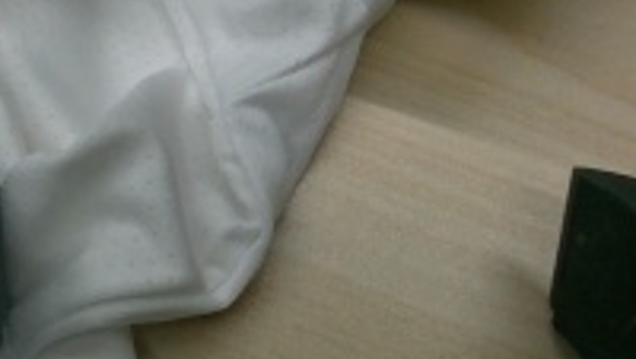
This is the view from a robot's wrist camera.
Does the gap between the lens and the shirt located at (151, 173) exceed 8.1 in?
Nope.

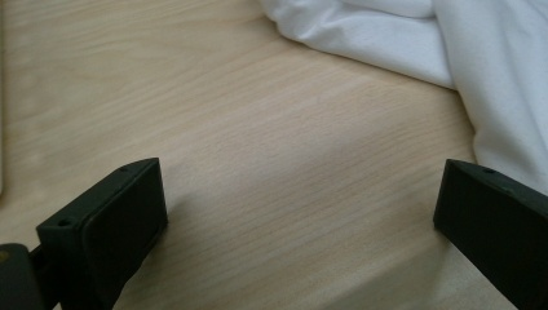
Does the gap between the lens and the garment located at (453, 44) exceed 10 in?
Nope.

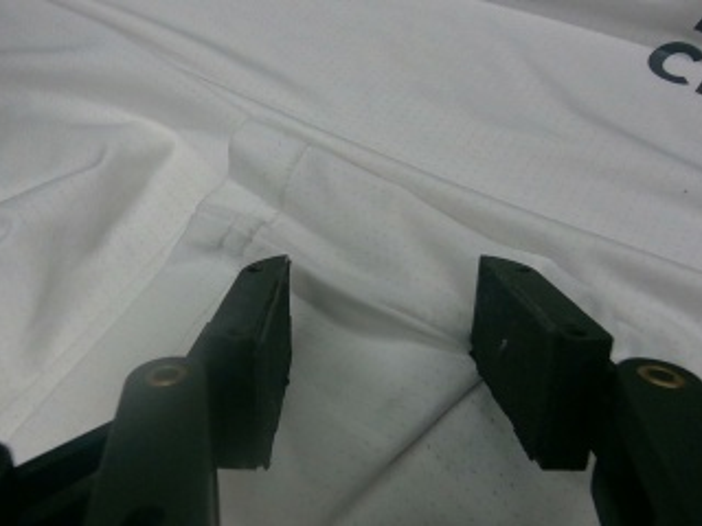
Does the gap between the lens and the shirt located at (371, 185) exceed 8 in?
Nope.

